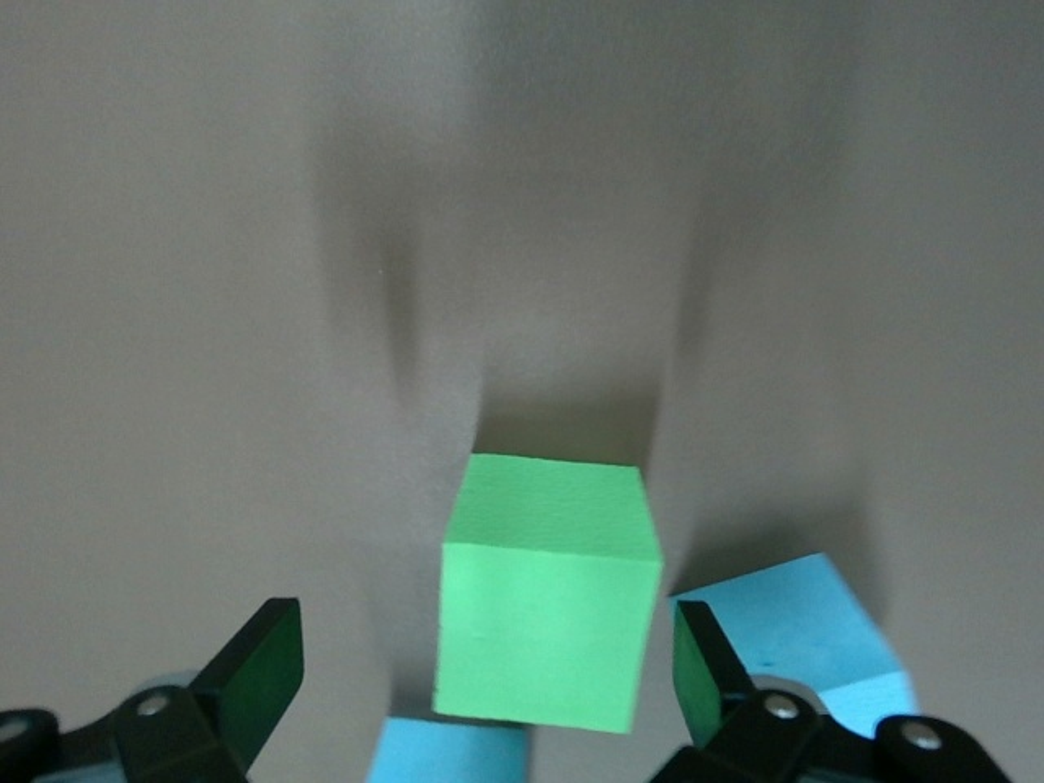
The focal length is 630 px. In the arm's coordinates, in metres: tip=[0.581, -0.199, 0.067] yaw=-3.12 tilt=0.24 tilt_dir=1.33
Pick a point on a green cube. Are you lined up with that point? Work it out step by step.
Green cube: pixel (547, 609)
Going straight down, the gripper lands at: (493, 605)
Offset right in the picture ~ 0.016 m
Offset up in the picture ~ -0.001 m
Picture right, in the arm's axes = (cos(yaw), sin(yaw)) = (cos(-3.12), sin(-3.12)) = (-1.000, -0.022)
Picture up, in the arm's axes = (-sin(yaw), cos(yaw)) = (0.022, -1.000)
Move = offset right * picture right + offset up * picture up = 0.016 * (-1.000, -0.022) + (-0.001) * (0.022, -1.000) = (-0.016, 0.001) m
New position = tip + move = (0.581, -0.199) + (-0.016, 0.001) = (0.565, -0.198) m
Length of the move = sqrt((-0.016)**2 + 0.001**2) = 0.016 m
Lined up (within 0.02 m)? 0.016 < 0.02, so yes
